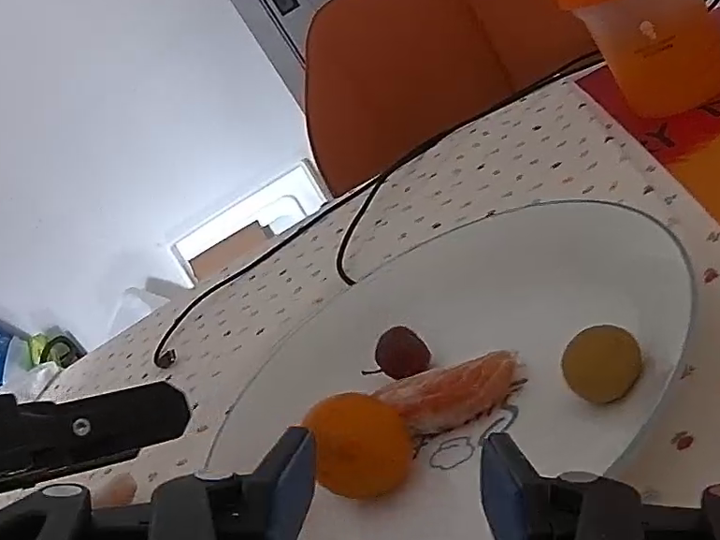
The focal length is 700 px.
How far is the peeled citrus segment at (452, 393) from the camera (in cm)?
26.8
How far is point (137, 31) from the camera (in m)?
1.67
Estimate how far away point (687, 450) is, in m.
0.20
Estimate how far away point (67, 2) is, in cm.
161.2
